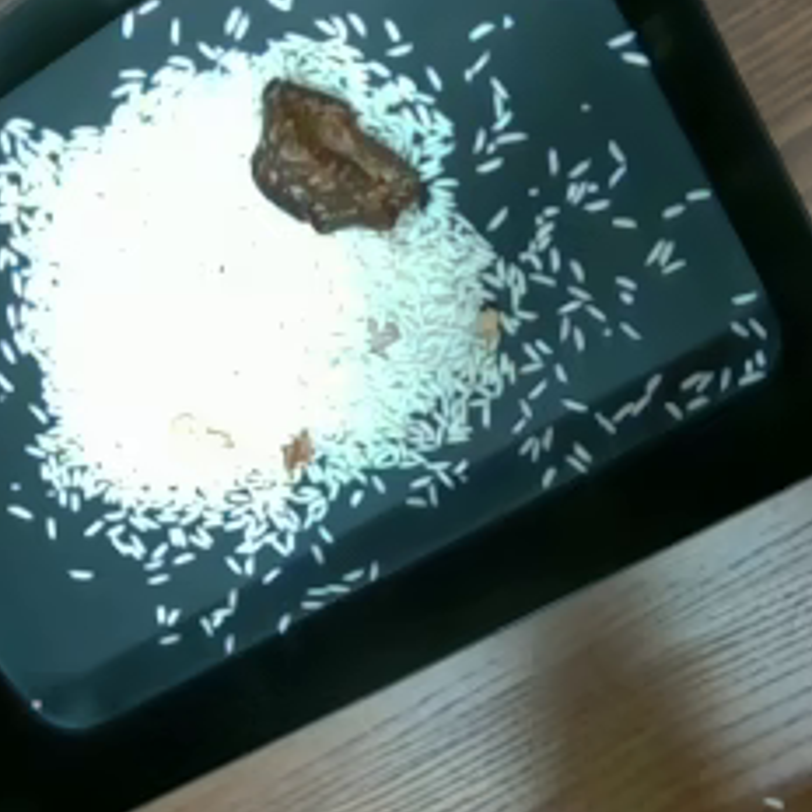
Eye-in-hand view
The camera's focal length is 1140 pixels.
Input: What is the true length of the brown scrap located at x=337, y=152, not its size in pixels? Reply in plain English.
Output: My estimate is 0.044 m.
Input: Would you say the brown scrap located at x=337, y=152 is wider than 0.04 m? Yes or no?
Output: no
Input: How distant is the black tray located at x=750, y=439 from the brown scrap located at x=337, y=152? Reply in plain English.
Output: Close to 0.131 m.
